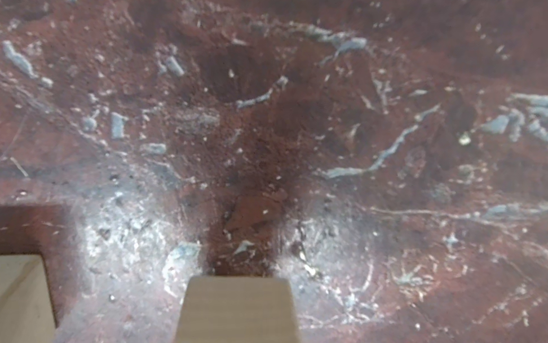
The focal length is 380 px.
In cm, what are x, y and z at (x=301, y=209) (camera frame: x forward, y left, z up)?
(12.1, -0.8, -1.1)

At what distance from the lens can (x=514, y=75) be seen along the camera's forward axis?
0.114 meters

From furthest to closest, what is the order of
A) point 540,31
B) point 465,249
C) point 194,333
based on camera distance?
point 465,249 > point 540,31 > point 194,333

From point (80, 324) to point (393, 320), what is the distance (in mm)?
109

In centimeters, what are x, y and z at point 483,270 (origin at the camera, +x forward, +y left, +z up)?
(13.5, -6.8, -3.0)

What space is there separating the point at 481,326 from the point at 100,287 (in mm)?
132

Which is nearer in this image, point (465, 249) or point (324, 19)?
point (324, 19)

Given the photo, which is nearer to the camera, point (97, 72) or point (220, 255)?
point (97, 72)

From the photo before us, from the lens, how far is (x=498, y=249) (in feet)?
0.435

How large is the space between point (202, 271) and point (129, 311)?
30 mm

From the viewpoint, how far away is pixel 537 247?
0.438ft

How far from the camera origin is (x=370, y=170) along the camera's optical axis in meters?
0.119

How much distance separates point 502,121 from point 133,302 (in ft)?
0.419

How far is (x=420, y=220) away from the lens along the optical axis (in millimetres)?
127

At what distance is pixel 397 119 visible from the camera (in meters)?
0.115

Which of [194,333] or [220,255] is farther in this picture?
[220,255]

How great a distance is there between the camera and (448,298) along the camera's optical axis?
13.7 centimetres

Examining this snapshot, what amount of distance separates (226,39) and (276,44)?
1.4 centimetres

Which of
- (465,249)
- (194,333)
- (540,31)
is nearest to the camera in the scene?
(194,333)

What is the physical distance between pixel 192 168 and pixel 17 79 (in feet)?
0.180

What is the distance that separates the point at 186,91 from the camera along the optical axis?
4.20 inches

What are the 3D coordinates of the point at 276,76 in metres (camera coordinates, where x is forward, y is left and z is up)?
(0.108, 0.000, 0.025)

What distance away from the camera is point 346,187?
12.0 centimetres
